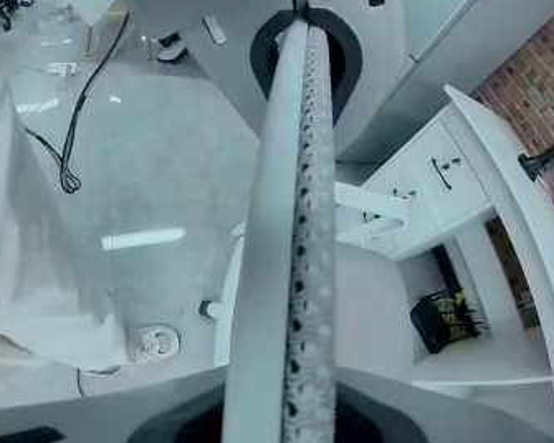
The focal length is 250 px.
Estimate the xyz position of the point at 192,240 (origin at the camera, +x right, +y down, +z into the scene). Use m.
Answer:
(-0.309, 0.068, 0.887)

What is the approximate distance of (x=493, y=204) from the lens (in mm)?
552

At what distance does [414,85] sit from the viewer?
900 millimetres

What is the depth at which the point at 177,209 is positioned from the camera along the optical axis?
921mm

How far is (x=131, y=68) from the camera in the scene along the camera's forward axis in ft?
3.858

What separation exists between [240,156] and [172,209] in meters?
0.407

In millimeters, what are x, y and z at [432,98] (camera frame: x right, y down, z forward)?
(726, -591, 1004)

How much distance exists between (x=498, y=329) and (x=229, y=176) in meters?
1.380

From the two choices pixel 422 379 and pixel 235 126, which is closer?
pixel 422 379

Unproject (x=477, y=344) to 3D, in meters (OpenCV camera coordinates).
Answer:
(0.905, 0.547, 0.862)

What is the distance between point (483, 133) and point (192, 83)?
4.439 ft

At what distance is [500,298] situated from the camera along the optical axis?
822 mm

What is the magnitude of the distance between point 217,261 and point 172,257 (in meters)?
0.160

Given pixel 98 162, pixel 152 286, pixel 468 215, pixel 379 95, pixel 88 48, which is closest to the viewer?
pixel 379 95

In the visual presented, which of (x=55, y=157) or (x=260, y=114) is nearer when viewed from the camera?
(x=260, y=114)

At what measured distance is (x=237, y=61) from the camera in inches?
3.85

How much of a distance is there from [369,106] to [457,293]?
151.9cm

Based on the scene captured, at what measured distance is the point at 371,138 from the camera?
120.8 centimetres

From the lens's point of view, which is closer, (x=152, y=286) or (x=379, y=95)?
(x=379, y=95)

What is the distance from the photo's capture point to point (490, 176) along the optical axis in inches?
21.69

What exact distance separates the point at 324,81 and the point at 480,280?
1.251 meters

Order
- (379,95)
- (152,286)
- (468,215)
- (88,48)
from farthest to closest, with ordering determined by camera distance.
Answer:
(88,48) → (152,286) → (468,215) → (379,95)

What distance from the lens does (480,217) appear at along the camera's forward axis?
27.20 inches
